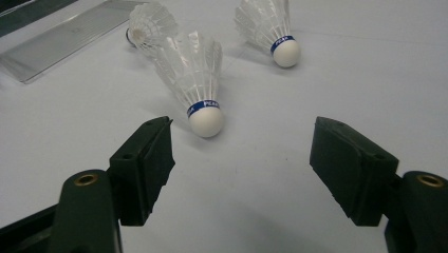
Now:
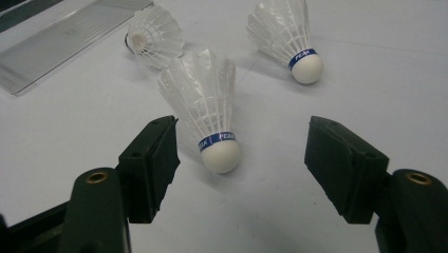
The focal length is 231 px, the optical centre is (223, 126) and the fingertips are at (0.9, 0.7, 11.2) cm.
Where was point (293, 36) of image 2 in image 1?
[273, 25]
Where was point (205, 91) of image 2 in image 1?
[193, 66]
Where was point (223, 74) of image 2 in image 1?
[209, 53]
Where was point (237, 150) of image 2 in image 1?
[220, 116]
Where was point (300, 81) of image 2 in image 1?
[280, 64]
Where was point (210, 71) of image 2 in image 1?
[198, 49]
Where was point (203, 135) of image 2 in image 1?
[191, 103]
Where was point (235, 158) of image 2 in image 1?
[218, 124]
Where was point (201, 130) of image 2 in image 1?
[189, 99]
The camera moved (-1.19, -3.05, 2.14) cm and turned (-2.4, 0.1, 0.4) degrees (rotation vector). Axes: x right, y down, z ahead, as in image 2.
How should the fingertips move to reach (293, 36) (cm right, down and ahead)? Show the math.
Same point in image 1: (273, 25)
Lens distortion: small
Corrected for the turn = (273, 25) rotated by (2.4, -0.1, -0.4) degrees = (273, 13)
Parallax in y = 13 - 36 = -23 px
Pixels from centre = 13 - 126 = -113 px
Depth = (focal length × move down - pixels from centre × move ahead) / parallax = (231 × (-3.05) - (-113) × 2.14) / (-23) = (-704.55 - (-241.82)) / (-23) = -462.73 / (-23) = 20.1 cm
Right of the camera = (x - centre x) × depth / focal length = (293 - 223) × 20.1 / 231 = 6.1 cm
Down from the camera = (y - centre y) × depth / focal length = (36 - 126) × 20.1 / 231 = -7.8 cm
Offset = (right, down, depth) - fingertips = (6.1, -7.8, 20.1) - (0.9, 0.7, 11.2) = (5.2, -8.5, 8.9) cm
Is that point where the fingertips would close? no
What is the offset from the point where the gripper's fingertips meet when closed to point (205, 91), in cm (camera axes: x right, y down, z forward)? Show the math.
Same point in image 1: (193, 66)
Lens distortion: small
Corrected for the turn = (193, 66) rotated by (2.4, -0.1, -0.4) degrees = (192, 56)
Parallax in y = 56 - 91 = -35 px
Pixels from centre = 56 - 126 = -70 px
Depth = (focal length × move down - pixels from centre × move ahead) / parallax = (231 × (-3.05) - (-70) × 2.14) / (-35) = (-704.55 - (-149.8)) / (-35) = -554.75 / (-35) = 15.8 cm
Right of the camera = (x - centre x) × depth / focal length = (205 - 223) × 15.8 / 231 = -1.2 cm
Down from the camera = (y - centre y) × depth / focal length = (91 - 126) × 15.8 / 231 = -2.4 cm
Offset = (right, down, depth) - fingertips = (-1.2, -2.4, 15.8) - (0.9, 0.7, 11.2) = (-2.1, -3.1, 4.6) cm
Is that point where the fingertips would close? no
